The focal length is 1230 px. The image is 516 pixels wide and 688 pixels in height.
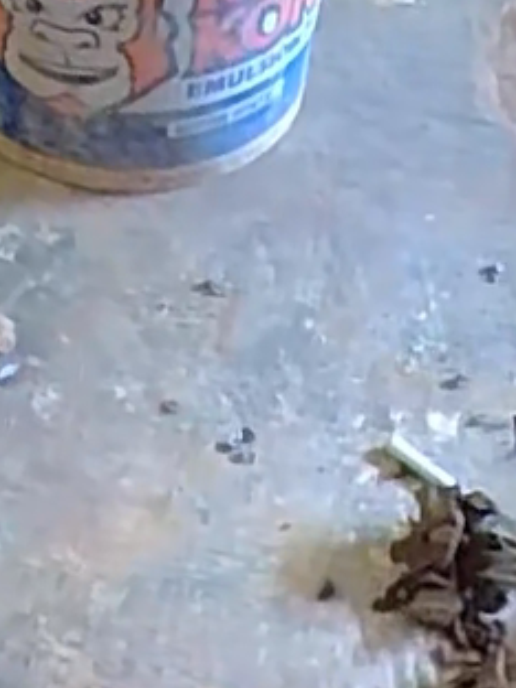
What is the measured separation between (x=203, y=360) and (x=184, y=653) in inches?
7.51

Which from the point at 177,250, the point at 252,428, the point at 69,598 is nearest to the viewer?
the point at 69,598

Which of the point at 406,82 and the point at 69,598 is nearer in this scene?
the point at 69,598

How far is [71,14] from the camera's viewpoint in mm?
736

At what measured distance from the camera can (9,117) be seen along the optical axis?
827mm

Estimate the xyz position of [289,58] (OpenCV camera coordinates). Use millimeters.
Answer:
(22, -196, 831)

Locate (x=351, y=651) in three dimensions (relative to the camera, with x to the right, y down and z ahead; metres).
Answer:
(0.048, 0.160, 0.663)

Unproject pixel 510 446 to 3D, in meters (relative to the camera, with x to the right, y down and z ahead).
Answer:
(0.150, 0.060, 0.748)

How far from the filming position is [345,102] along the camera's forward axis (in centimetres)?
90.9

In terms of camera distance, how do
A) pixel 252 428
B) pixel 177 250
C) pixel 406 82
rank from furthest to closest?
pixel 406 82
pixel 177 250
pixel 252 428

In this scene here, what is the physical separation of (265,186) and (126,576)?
31.6 cm

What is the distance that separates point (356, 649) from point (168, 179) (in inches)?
13.56

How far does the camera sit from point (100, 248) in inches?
31.91

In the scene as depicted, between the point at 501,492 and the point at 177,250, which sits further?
the point at 177,250

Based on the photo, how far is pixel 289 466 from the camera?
0.728 metres

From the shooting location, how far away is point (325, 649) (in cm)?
66.1

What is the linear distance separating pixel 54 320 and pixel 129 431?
0.102 m

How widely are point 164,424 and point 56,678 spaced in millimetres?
163

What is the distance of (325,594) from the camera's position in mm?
683

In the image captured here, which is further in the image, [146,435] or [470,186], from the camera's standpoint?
[470,186]

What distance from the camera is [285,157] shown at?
884 millimetres

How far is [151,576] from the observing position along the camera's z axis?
2.226ft

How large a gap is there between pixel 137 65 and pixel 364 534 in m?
0.318
